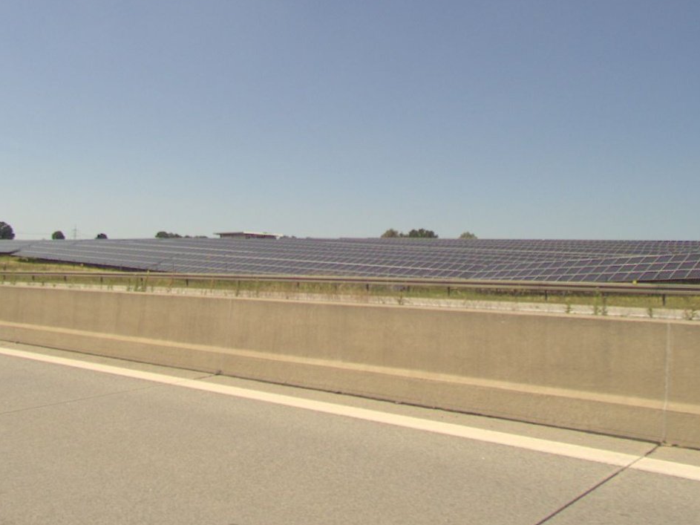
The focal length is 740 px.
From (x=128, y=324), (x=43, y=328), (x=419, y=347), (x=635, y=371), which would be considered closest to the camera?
(x=635, y=371)

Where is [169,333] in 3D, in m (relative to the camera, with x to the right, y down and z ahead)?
(-2.35, 0.89, 9.51)

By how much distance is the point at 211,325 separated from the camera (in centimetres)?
901

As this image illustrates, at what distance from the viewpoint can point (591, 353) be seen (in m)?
6.15

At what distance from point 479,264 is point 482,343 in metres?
72.1

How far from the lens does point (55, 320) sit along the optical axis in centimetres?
1123

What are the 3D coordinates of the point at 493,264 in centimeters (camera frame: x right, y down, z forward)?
(1454, 16, 7678)

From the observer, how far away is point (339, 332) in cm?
776

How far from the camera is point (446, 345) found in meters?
6.99

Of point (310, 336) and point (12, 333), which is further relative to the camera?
point (12, 333)

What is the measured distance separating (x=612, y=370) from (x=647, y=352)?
307mm

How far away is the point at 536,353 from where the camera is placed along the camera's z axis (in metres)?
6.53

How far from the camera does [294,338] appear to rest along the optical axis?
8.11m

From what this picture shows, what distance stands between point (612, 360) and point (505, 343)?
3.08ft

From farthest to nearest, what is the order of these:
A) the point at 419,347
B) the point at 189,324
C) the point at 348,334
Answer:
the point at 189,324 > the point at 348,334 > the point at 419,347

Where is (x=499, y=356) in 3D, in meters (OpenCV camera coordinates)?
(1.30, 0.79, 6.63)

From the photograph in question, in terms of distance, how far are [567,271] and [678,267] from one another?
8.50 metres

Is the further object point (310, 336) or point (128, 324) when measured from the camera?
point (128, 324)

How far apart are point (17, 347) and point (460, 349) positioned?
25.4 ft

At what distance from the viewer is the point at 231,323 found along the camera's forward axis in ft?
28.8

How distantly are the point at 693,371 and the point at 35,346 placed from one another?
9389 mm

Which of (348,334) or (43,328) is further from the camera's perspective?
(43,328)

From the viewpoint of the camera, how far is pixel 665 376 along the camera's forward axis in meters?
5.79
